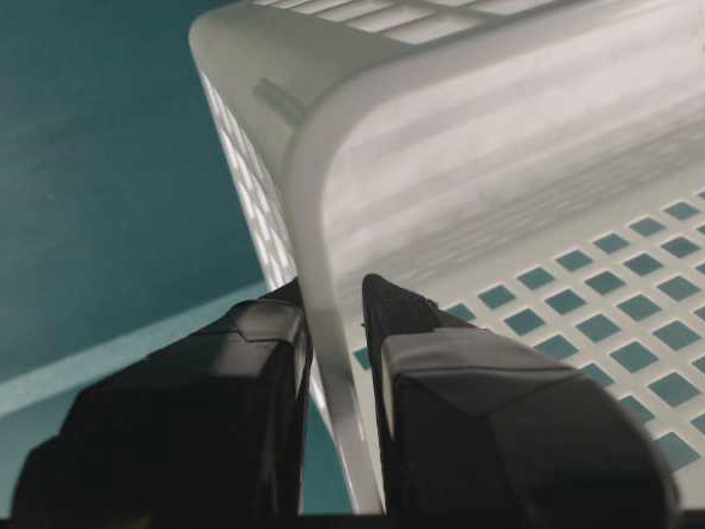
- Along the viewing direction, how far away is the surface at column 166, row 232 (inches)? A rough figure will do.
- The surface at column 166, row 232 sits about 11 inches away.
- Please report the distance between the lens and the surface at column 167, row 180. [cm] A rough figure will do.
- Approximately 26 centimetres.
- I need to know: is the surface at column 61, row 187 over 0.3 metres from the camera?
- No
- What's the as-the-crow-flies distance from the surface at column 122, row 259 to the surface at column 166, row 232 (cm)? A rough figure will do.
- I get 2 centimetres.
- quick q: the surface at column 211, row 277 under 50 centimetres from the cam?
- Yes
